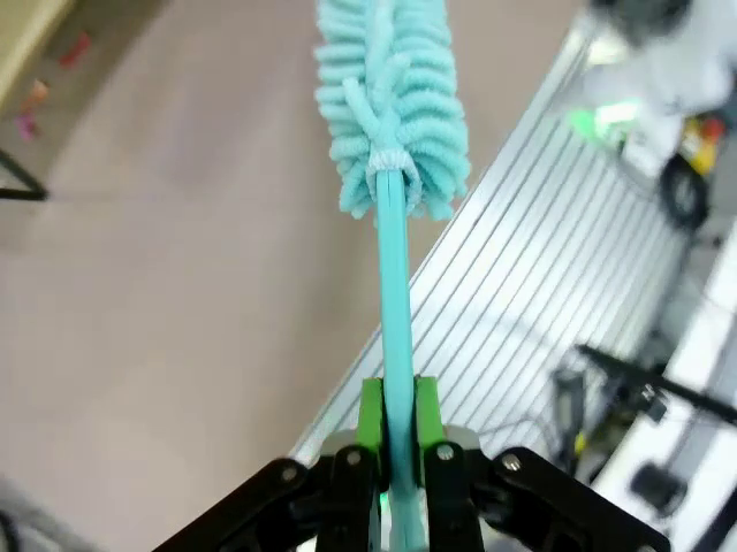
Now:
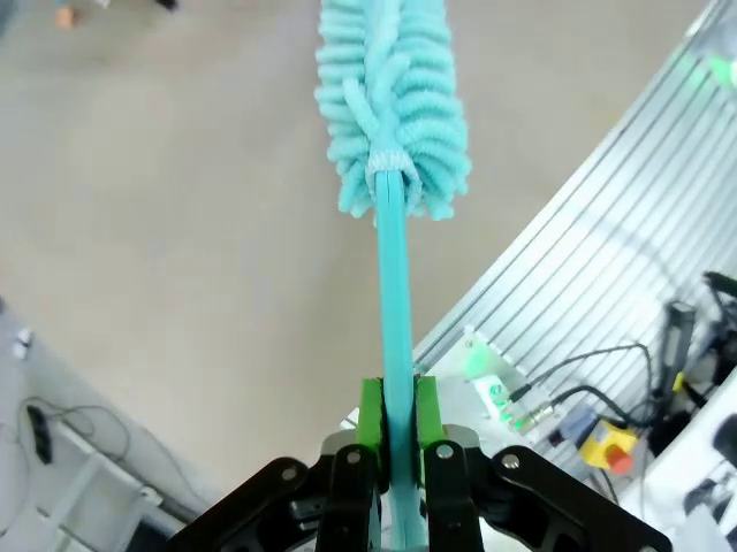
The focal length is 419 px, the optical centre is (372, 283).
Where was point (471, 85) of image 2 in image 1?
[287, 239]
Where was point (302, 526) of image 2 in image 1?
on the gripper
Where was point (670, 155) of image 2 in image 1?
[533, 234]
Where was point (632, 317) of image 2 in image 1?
[516, 394]
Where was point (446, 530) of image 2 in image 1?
on the gripper
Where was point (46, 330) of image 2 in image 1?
out of view
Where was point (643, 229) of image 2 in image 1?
[511, 312]
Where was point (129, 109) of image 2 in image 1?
[24, 285]
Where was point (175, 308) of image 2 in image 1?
[87, 444]
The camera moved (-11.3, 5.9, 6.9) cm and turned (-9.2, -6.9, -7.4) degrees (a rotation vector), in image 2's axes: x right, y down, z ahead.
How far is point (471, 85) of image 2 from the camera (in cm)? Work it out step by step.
Match in image 1: (287, 239)
Lens distortion: too large to triangulate
Depth by eye ≈ 33.8 cm
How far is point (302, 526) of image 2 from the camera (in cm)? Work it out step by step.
Match in image 1: it moves with the camera, so can't triangulate
Depth by eye ≈ 9.7 cm
